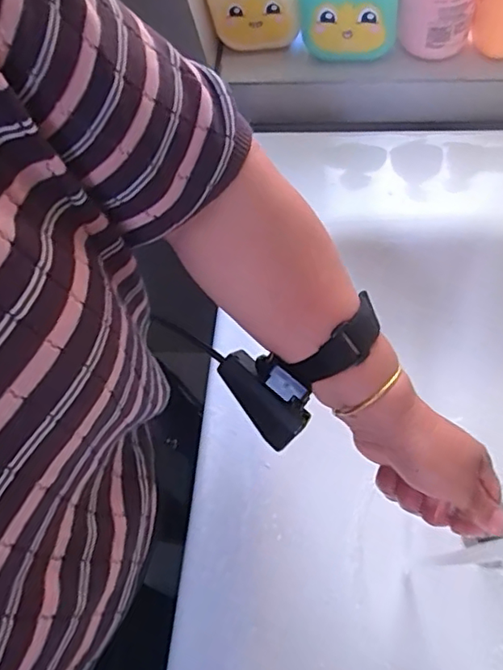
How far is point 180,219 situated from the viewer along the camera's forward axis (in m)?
0.311

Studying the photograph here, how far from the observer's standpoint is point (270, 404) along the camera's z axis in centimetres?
37.4

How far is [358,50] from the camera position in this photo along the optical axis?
1.799 feet

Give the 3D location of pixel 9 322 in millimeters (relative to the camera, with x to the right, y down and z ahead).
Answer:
(-91, -7, 229)

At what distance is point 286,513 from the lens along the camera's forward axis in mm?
493

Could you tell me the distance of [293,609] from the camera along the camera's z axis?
19.15 inches

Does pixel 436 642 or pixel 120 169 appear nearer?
pixel 120 169

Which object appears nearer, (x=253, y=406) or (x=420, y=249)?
(x=253, y=406)

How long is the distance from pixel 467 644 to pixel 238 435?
0.966 feet

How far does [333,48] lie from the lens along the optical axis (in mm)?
549

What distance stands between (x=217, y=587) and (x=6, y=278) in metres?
0.326

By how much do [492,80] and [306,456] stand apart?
437mm

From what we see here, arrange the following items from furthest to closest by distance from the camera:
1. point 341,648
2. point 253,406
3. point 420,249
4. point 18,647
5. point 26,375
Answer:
point 420,249, point 341,648, point 253,406, point 18,647, point 26,375

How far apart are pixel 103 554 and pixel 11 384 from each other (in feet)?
0.431

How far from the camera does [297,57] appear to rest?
0.593 meters

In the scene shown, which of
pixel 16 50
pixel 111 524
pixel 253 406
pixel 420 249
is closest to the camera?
pixel 16 50

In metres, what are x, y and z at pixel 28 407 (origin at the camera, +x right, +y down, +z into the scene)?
(-0.088, 0.027, 0.244)

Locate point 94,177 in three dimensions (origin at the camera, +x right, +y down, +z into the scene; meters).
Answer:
(-0.075, -0.078, 0.276)

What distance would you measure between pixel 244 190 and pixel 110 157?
8.4 cm

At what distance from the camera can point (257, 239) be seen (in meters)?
0.328

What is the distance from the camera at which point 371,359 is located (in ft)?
1.176

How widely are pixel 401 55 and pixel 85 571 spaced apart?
1.819ft

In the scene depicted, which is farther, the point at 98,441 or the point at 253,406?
the point at 253,406
